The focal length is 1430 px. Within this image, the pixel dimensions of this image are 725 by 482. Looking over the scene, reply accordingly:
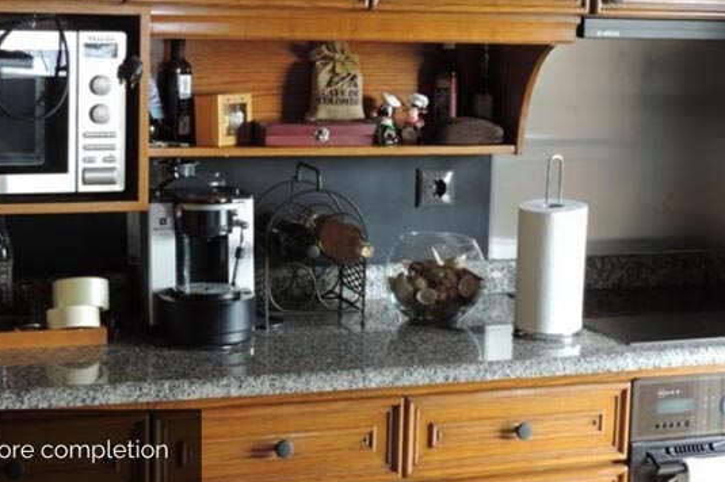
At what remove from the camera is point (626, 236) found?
11.5 ft

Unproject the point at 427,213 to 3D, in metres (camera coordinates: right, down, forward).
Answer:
(0.15, -0.06, 3.28)

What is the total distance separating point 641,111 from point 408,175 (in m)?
0.64

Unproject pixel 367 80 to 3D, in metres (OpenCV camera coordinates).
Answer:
(0.01, -0.36, 3.17)

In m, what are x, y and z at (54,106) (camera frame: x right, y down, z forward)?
(-0.57, -0.25, 2.62)

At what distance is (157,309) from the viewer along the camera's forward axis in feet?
9.20

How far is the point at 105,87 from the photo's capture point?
104 inches

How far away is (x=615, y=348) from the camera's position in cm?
287

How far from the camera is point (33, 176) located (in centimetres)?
264

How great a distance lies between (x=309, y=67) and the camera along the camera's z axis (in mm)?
3135

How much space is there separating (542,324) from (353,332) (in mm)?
386

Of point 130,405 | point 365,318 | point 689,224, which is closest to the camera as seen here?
point 130,405

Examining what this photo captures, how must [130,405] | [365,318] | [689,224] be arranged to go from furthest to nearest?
[689,224], [365,318], [130,405]

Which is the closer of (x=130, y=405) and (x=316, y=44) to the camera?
(x=130, y=405)

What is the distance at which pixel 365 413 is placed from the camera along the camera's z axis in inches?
104

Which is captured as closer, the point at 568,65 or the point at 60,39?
the point at 60,39

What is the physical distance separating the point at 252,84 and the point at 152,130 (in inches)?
10.6

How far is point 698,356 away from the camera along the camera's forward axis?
2870 millimetres

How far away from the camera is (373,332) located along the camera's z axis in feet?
9.58

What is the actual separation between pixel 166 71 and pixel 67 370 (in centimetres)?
73

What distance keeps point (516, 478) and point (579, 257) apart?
0.48 metres

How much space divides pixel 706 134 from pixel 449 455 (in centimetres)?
128

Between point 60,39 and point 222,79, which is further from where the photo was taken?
point 222,79
